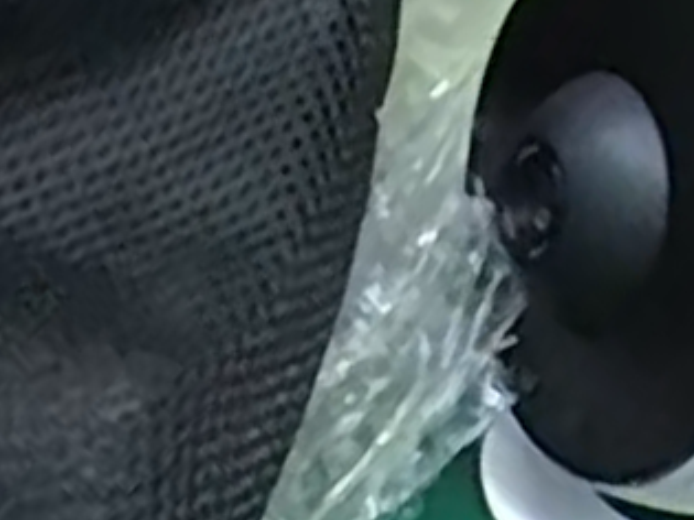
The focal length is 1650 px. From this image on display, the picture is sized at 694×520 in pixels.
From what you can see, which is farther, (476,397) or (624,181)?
(476,397)

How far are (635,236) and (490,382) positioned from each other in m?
0.046

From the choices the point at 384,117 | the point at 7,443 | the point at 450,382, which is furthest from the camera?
the point at 384,117

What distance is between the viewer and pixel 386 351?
0.313 m

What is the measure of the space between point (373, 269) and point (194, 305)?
41 mm

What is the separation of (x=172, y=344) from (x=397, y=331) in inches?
1.83

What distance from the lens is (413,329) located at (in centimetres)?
31.3

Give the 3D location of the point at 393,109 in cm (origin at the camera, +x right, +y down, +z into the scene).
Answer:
(0.9, -3.0, 33.2)

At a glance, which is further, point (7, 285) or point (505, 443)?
point (505, 443)

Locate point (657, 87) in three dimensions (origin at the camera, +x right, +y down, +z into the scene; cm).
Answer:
(5.1, -2.8, 27.0)

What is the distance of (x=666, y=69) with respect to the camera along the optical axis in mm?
268

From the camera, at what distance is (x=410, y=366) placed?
0.307m

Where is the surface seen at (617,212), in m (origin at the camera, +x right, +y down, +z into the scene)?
(0.045, -0.008, 0.272)

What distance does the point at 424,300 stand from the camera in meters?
0.314

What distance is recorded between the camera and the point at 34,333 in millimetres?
282

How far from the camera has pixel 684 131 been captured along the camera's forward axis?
262 mm

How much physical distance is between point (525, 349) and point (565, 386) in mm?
11

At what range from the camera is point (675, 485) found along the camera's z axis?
0.270 meters

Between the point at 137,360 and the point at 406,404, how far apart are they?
0.051 metres

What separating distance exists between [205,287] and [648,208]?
81 mm

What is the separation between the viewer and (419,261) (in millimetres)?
323

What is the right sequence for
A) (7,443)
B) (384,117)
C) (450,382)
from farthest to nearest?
1. (384,117)
2. (450,382)
3. (7,443)

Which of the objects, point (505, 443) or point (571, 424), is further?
point (505, 443)
